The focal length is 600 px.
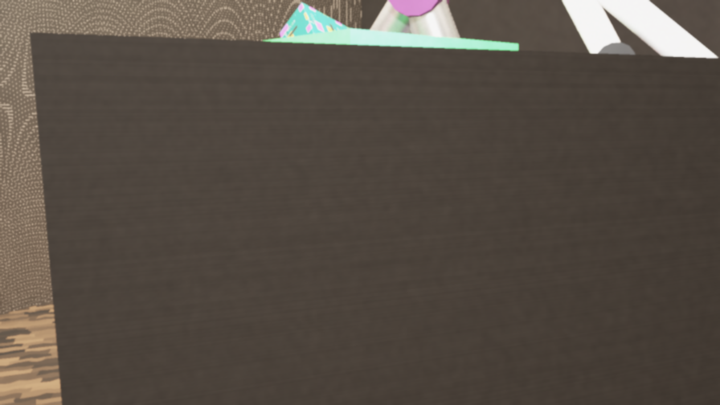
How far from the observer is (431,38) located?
29.62 inches

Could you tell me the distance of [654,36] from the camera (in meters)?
0.893

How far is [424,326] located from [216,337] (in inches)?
5.97

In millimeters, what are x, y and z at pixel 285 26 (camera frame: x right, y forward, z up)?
(-114, 927, 270)

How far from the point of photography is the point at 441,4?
1147mm

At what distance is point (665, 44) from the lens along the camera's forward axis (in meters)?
0.889

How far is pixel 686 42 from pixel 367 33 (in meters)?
0.506

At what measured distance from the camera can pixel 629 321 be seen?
51.7 cm

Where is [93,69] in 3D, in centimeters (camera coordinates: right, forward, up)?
(-15.2, 34.3, 7.6)

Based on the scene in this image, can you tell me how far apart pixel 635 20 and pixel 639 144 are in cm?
50.2

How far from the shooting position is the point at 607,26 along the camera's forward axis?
92.2 cm

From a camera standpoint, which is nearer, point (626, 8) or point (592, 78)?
point (592, 78)

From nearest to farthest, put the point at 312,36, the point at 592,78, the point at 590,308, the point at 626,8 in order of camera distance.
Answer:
the point at 592,78 → the point at 590,308 → the point at 312,36 → the point at 626,8

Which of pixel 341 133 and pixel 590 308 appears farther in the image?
pixel 590 308

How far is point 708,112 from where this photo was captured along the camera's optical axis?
0.509 meters

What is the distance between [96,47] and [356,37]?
38.2cm

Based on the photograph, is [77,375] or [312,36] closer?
[77,375]

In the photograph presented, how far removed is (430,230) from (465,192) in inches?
1.51

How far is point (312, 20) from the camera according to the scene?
89.0 cm

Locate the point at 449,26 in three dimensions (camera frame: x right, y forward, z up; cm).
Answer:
(17.1, 115.0, 33.6)

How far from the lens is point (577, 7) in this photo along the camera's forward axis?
3.042 ft

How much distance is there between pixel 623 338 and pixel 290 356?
0.293m

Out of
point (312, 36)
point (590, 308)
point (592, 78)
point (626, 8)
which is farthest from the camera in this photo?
point (626, 8)
